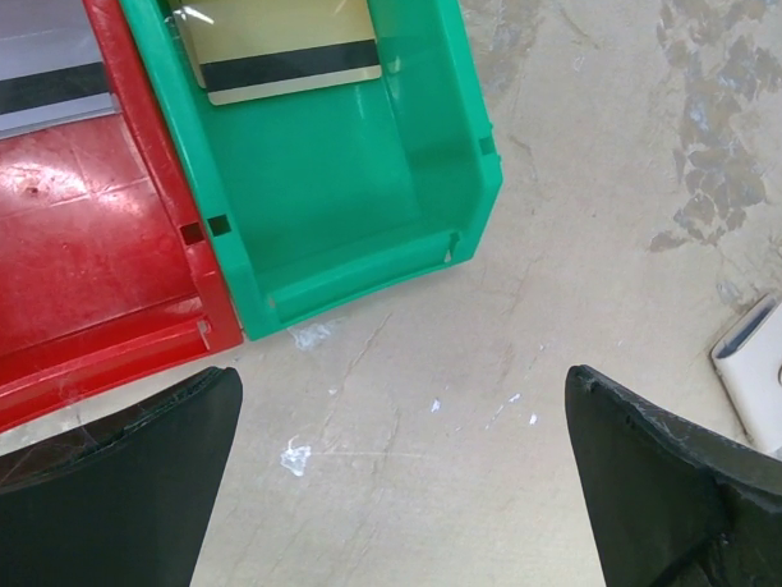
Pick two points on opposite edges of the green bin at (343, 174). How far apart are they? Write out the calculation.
Physical size ≈ 11.8 cm
Opposite edges: (181, 157), (468, 49)
Size in pixels = √((468 − 181)² + (157 − 49)²) = 307 px
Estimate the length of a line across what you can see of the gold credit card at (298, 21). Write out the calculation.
Physical size ≈ 8.5 cm
Opposite edges: (190, 40), (366, 10)
Size in pixels = √((366 − 190)² + (40 − 10)²) = 179 px
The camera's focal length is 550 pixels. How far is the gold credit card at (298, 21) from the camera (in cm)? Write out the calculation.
Depth = focal length × physical size / size in pixels = 550 × 8.5 / 179 = 26.1 cm
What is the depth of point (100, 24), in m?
0.176
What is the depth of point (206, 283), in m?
0.199
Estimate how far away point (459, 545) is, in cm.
34.9
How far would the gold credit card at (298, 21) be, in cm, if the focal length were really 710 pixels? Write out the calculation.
Depth = focal length × physical size / size in pixels = 710 × 8.5 / 179 = 33.7 cm
